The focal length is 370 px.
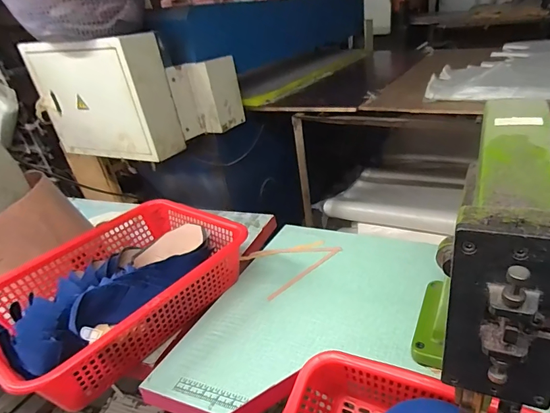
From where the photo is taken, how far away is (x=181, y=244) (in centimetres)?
78.9

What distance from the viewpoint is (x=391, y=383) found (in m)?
0.520

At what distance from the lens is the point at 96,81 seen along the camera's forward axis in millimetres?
1253

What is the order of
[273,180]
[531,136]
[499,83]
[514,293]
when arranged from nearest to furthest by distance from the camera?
[514,293] < [531,136] < [499,83] < [273,180]

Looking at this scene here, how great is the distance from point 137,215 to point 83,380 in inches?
15.48

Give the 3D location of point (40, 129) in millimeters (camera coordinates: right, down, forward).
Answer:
(-1276, -420, 2315)

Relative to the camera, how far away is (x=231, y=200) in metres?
1.668

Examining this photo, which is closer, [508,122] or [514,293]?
[514,293]

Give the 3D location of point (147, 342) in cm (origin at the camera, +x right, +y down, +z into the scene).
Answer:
(-20.5, 22.8, 64.8)

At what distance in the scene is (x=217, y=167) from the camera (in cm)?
154.2

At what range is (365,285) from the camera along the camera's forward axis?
27.86 inches

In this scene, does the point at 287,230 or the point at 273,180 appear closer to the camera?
the point at 287,230

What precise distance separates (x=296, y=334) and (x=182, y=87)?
39.86 inches

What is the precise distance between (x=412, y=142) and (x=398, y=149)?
95 millimetres

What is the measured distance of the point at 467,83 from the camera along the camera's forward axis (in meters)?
1.264

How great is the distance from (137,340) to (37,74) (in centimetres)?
115.3

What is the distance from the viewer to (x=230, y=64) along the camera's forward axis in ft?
4.607

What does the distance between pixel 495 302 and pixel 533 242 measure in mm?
42

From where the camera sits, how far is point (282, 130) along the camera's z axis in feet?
5.576

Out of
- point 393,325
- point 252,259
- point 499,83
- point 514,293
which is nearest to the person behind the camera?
point 514,293

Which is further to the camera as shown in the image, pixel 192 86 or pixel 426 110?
pixel 192 86

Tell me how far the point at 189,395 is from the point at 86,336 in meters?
0.171

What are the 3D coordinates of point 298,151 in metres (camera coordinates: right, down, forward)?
(0.103, -0.214, 1.481)
